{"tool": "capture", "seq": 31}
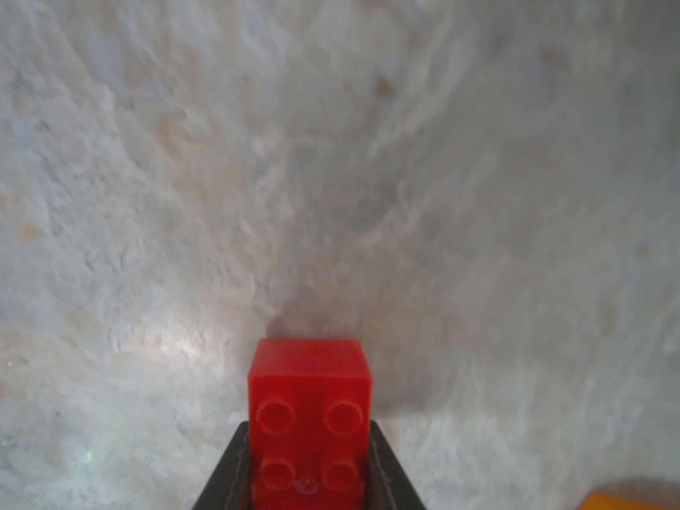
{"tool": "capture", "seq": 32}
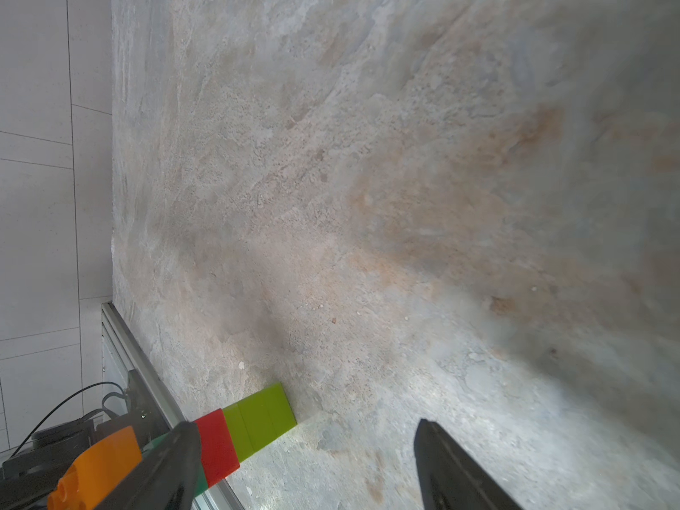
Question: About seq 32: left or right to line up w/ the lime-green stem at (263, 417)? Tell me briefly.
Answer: That's left.

